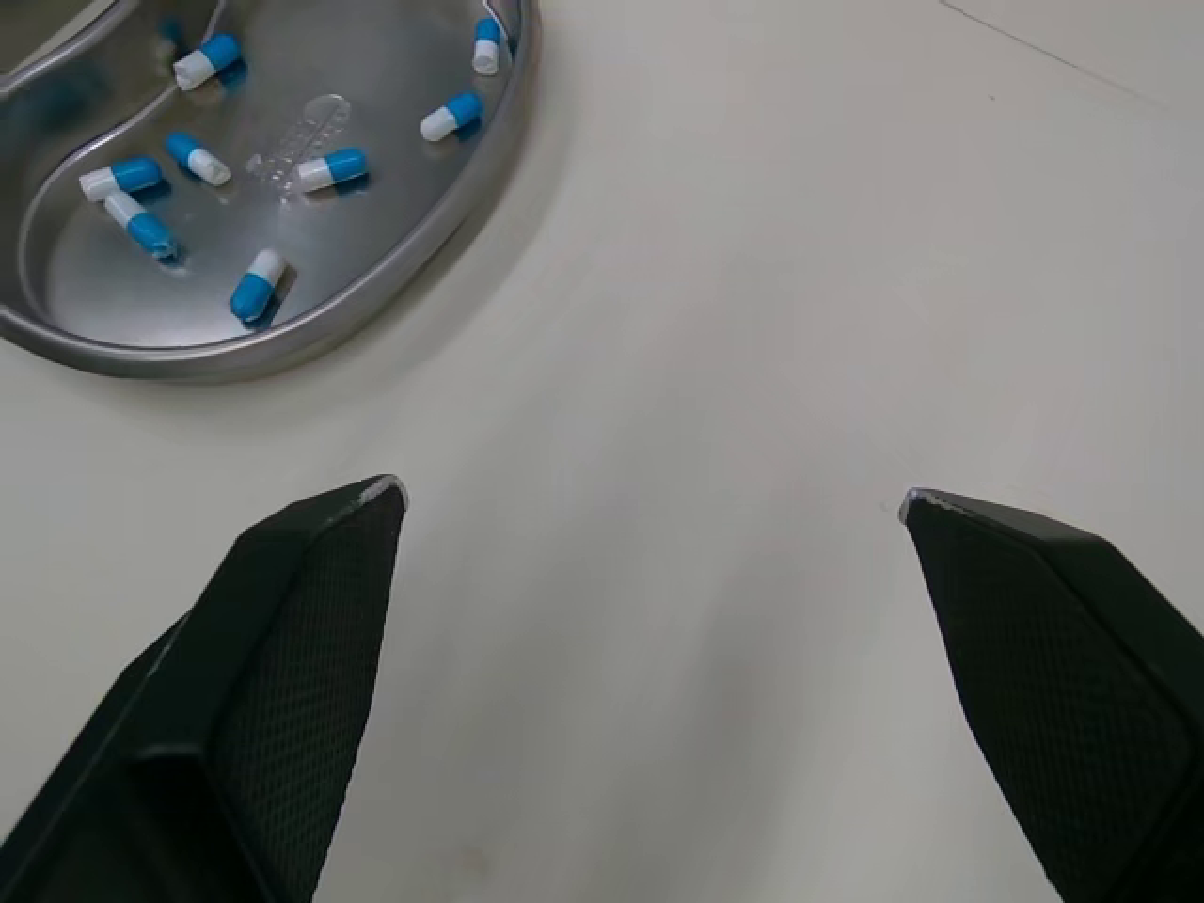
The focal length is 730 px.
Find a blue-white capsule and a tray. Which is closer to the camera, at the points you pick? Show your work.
Blue-white capsule: pixel (136, 174), depth ≈ 19.4 cm
Tray: pixel (341, 74), depth ≈ 22.2 cm
Depths: 19.4 < 22.2
Answer: blue-white capsule
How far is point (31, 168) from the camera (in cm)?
18.9
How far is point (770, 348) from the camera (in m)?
0.202
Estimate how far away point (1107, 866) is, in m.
0.063
